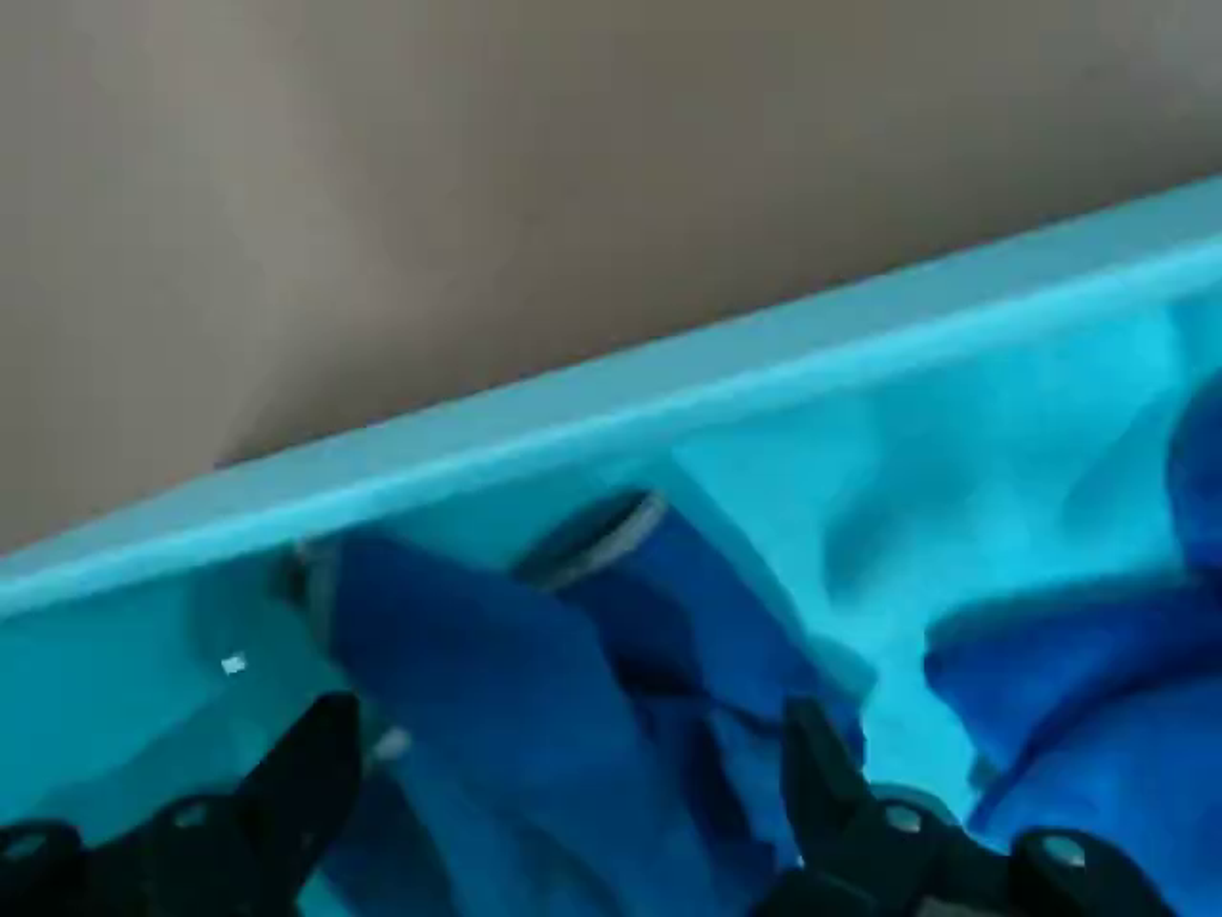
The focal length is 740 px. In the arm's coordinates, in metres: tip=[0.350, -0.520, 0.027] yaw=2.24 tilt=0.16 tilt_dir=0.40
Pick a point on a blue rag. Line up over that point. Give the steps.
Blue rag: at (592, 711)
Where the gripper would land: (575, 709)
Offset right in the image: about 0.004 m
Offset up in the image: about 0.003 m
Image right, in the arm's axes = (cos(yaw), sin(yaw)) = (cos(2.24), sin(2.24)) = (-0.620, 0.784)
Image up, in the arm's axes = (-sin(yaw), cos(yaw)) = (-0.784, -0.620)
Move = offset right * image right + offset up * image up = 0.004 * (-0.620, 0.784) + 0.003 * (-0.784, -0.620) = (-0.005, 0.001) m
New position = tip + move = (0.350, -0.520) + (-0.005, 0.001) = (0.345, -0.519) m
Length of the move = sqrt((-0.005)^2 + 0.001^2) = 0.005 m
Already lined up (within 0.02 m)? 0.005 < 0.02, so yes
